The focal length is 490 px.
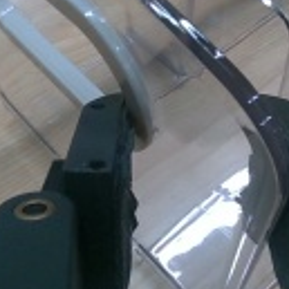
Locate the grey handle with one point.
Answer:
[41,14]

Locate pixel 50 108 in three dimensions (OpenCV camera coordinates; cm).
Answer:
(-4.7, -1.8, 24.4)

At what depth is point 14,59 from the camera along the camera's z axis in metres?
0.26

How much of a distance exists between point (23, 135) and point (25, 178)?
2.4 centimetres

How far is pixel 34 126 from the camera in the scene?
23.9 centimetres

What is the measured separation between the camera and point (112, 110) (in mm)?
103

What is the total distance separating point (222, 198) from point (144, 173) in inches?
1.46

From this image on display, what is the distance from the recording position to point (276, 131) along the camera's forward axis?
0.09m

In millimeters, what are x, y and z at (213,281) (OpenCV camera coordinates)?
(28, 55, 195)

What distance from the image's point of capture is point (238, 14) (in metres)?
0.27

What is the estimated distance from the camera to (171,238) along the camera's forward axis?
206 millimetres

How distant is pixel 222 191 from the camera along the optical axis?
0.22 m

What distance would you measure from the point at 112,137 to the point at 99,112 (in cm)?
1.2

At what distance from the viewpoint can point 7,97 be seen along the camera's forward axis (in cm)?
24.9

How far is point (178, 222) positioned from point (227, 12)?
13.1cm
